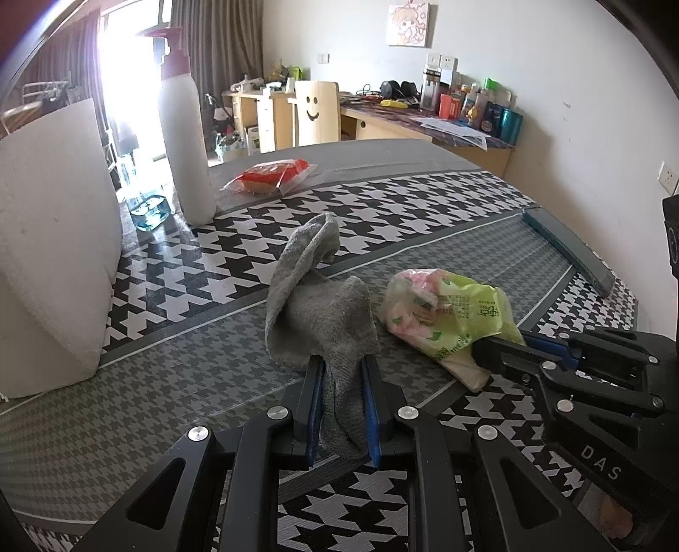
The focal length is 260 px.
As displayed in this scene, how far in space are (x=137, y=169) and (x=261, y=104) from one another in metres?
1.775

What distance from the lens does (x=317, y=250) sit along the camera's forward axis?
6.07 inches

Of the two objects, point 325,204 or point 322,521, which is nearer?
point 322,521

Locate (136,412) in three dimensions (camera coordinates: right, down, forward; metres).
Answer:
(-0.117, 0.067, 0.104)

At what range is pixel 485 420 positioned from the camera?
0.385 feet

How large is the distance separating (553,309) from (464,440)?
186 mm

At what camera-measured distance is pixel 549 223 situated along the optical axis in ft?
0.855

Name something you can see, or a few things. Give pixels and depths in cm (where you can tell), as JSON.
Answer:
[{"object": "grey sock", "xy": [316, 306], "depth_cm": 12.3}, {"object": "houndstooth tablecloth", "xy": [425, 200], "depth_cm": 27.4}, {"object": "red packet", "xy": [270, 174], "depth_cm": 24.8}, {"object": "dark flat case", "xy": [569, 251]}, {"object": "tall white pump bottle", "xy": [185, 132], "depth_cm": 15.3}, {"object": "white foam block", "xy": [47, 255]}]

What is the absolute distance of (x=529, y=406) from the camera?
121 mm

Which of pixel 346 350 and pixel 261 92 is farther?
pixel 261 92

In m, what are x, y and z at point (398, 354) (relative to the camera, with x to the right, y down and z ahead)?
(0.033, 0.033, 0.145)

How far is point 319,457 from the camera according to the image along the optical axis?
105 millimetres

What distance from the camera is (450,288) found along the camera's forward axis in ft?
0.426

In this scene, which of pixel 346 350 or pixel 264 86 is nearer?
pixel 346 350

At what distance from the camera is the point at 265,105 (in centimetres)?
135.7

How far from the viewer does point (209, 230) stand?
8.47 inches

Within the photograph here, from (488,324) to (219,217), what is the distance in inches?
9.53

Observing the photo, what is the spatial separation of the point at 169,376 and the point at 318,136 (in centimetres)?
110.1
